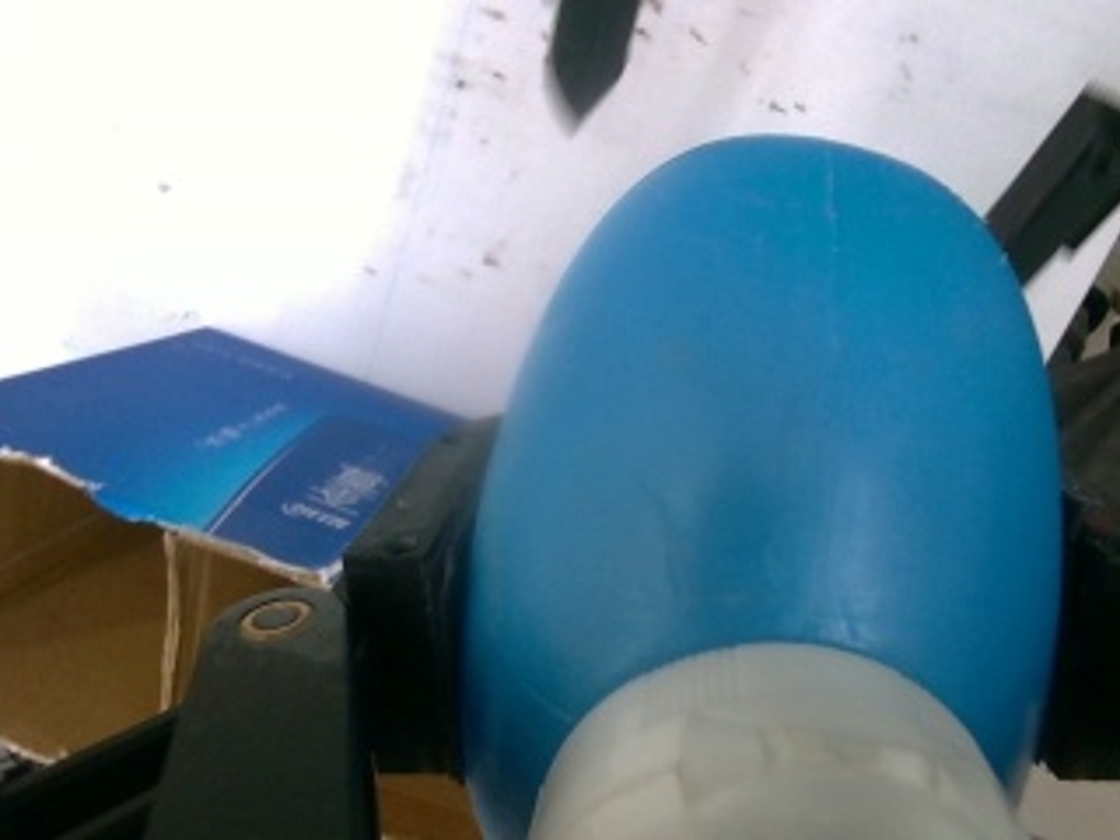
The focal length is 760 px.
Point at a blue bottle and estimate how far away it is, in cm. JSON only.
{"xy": [775, 474], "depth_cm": 6.8}
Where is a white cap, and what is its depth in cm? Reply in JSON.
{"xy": [775, 740], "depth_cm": 5.4}
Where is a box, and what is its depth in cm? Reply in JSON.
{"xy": [155, 481], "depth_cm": 23.6}
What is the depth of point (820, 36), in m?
0.32
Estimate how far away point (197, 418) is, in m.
0.28
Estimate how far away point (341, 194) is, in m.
0.35
